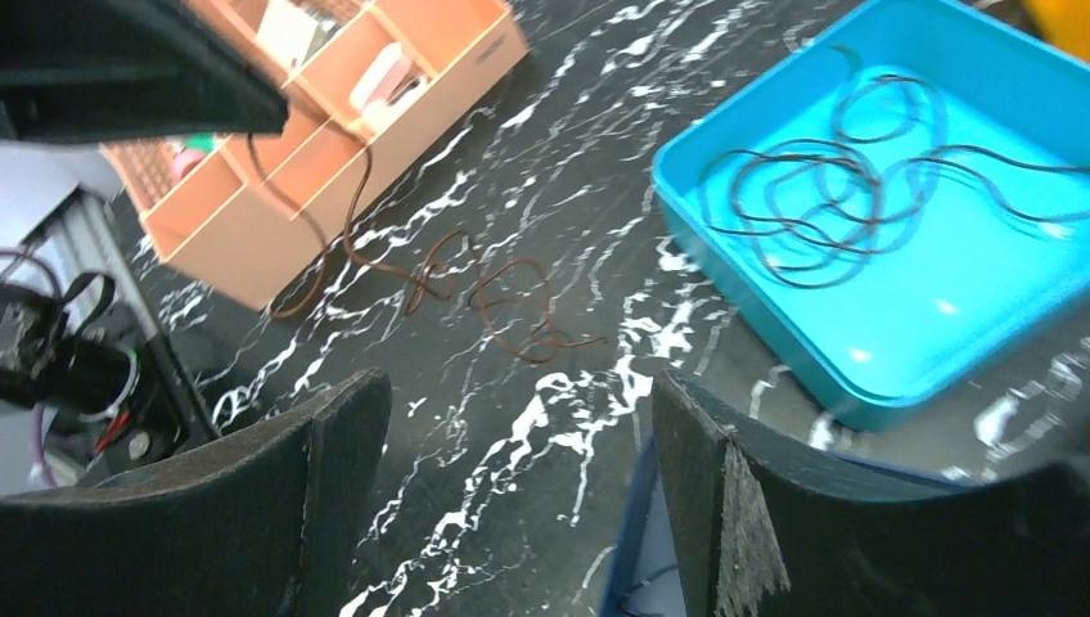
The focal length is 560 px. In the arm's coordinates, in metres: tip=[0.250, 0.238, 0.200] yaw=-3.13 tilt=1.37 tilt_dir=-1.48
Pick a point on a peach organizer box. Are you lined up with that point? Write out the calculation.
Peach organizer box: at (229, 234)
Spot straight below the gripper: (627, 477)
Offset right in the image ≈ -0.277 m
Offset up in the image ≈ 0.192 m
Image right, in the arm's axes = (cos(yaw), sin(yaw)) = (cos(-3.13), sin(-3.13)) = (-1.000, -0.012)
Image up, in the arm's axes = (-sin(yaw), cos(yaw)) = (0.012, -1.000)
Move = offset right × image right + offset up × image up = -0.277 × (-1.000, -0.012) + 0.192 × (0.012, -1.000) = (0.279, -0.189) m
New position = tip + move = (0.250, 0.238) + (0.279, -0.189) = (0.529, 0.049) m
Distance to move = √(0.279² + (-0.189)²) = 0.337 m
Lined up (within 0.02 m)? 0.337 ≥ 0.02, so no
